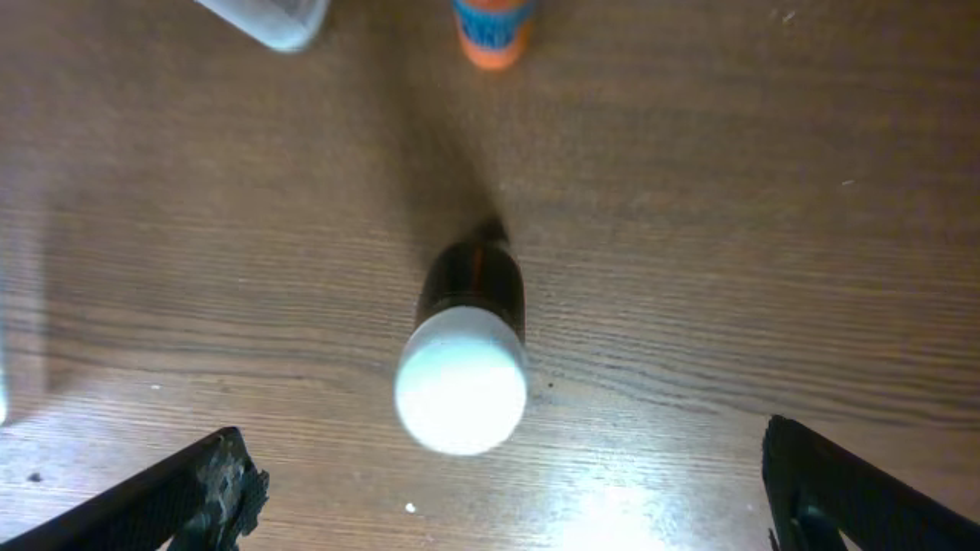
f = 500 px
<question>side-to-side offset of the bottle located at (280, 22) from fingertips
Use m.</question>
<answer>left: 0.075</answer>
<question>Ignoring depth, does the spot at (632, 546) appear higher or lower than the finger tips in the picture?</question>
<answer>lower</answer>
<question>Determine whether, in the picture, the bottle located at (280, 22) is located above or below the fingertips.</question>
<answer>above</answer>
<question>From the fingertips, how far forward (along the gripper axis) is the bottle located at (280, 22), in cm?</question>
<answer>12.7</answer>
